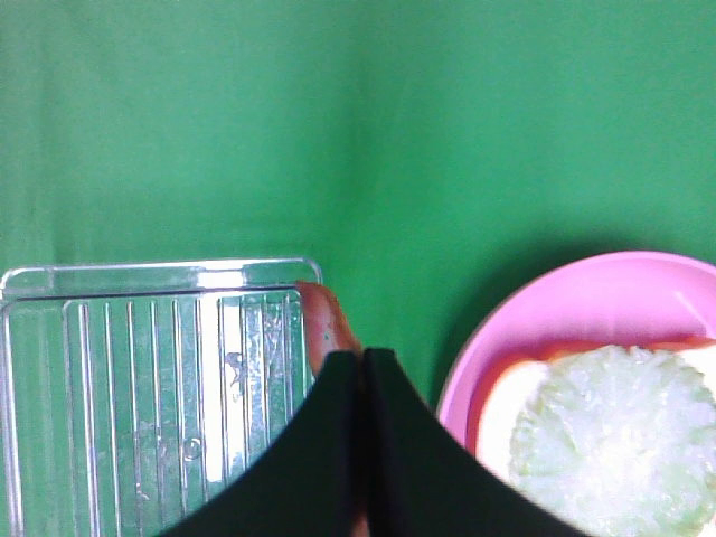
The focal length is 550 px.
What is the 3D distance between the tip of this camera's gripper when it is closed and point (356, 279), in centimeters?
17.1

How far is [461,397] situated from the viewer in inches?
10.98

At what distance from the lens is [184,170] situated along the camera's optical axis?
0.279m

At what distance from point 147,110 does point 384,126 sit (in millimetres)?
119

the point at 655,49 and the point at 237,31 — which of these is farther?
the point at 655,49

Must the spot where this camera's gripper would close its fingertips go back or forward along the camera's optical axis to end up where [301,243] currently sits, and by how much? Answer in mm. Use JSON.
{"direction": "forward", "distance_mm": 166}

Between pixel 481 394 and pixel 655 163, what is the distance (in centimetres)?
15.8

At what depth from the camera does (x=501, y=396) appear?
276 mm

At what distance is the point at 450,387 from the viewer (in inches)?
10.47

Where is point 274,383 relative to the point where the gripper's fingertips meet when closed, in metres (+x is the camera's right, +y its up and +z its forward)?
(-0.042, -0.041, 0.168)

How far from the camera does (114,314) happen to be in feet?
0.913

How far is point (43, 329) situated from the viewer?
0.275 m

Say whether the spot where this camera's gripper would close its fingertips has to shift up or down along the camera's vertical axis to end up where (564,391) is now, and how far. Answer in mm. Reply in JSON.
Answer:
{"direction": "down", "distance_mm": 41}

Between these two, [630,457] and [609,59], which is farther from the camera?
[609,59]

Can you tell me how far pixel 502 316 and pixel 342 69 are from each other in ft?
0.488

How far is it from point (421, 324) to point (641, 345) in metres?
0.122

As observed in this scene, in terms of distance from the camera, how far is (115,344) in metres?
0.279

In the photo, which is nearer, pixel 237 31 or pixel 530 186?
pixel 237 31

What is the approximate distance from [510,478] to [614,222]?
0.481 ft

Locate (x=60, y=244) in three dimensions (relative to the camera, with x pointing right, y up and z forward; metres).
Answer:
(-0.145, 0.000, 0.274)

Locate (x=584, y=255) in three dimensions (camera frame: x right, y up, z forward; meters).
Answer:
(0.125, -0.006, 0.304)

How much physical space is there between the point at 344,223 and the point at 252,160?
57 mm

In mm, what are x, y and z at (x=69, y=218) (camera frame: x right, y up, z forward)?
(-141, 12, 274)

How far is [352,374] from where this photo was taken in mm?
104

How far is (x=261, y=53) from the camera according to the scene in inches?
10.99
